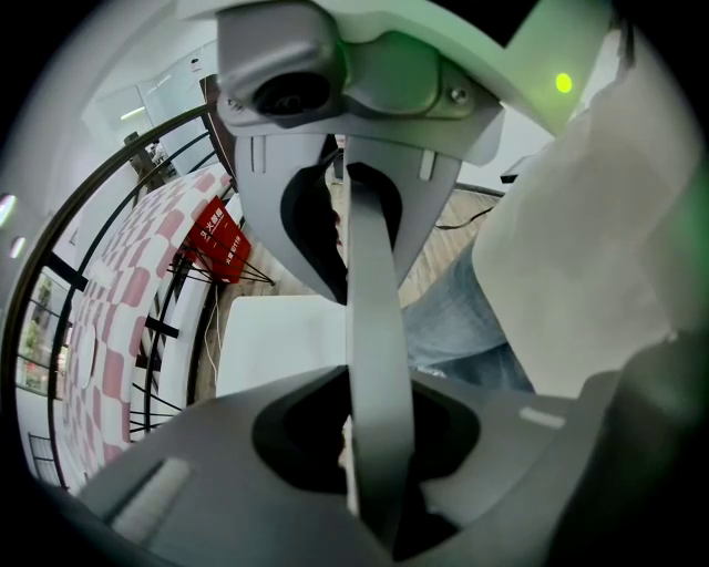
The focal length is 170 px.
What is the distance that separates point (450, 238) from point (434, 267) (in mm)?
352

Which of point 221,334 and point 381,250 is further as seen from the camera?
point 221,334

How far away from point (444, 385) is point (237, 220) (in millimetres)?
1634

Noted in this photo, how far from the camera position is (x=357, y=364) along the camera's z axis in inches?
2.30

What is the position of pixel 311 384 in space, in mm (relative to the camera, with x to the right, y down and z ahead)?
(-23, 50, 74)

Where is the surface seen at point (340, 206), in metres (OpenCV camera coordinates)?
(-0.158, -0.666, 1.370)

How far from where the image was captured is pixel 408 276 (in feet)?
3.362

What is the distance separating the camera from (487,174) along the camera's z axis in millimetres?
1458

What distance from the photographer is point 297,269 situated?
0.093 m

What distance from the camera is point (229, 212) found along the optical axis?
48.35 inches

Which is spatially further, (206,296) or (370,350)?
(206,296)

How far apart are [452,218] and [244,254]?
1.710 metres

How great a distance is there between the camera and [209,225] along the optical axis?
69.9cm

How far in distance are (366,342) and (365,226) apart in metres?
0.059

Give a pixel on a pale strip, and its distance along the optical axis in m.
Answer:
(376, 333), 0.065 m

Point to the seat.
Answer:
(276, 344)

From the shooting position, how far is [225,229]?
2.720ft

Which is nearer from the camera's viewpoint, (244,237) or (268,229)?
(268,229)

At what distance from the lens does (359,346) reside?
62 mm
